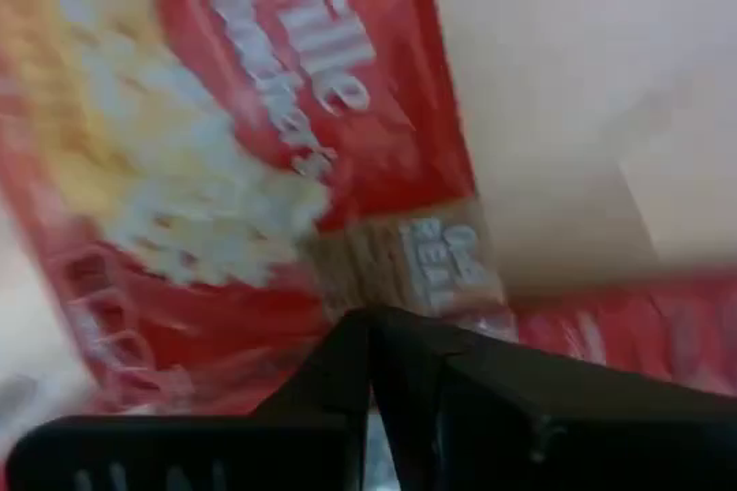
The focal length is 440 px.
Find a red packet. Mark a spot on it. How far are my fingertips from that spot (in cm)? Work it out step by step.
Where the fingertips would meet: at (367, 326), depth ≈ 11.0 cm
Red packet: at (228, 179), depth ≈ 10.0 cm
Forward = object depth - fingertip depth = 10.0 - 11.0 = -1.0 cm
Right of the fingertips ≈ -3.2 cm
Down from the fingertips ≈ -3.5 cm
Distance = √(forward² + right² + down²) = √((-1.0)² + (-3.2)² + (-3.5)²) = 4.8 cm
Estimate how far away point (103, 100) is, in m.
0.095
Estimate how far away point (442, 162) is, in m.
0.096
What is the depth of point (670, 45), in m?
0.089
